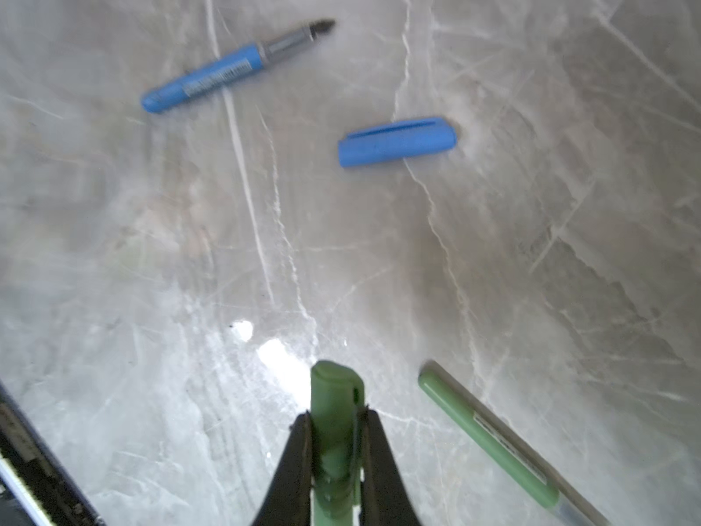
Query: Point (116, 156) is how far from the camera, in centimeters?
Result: 18.3 centimeters
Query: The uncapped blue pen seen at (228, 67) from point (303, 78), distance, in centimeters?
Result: 4.2 centimeters
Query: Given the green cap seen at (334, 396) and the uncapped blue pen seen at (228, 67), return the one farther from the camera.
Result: the uncapped blue pen
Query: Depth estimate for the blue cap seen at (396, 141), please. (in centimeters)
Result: 15.0 centimeters
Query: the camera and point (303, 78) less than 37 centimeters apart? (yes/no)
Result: yes
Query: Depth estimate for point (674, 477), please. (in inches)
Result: 6.0 inches
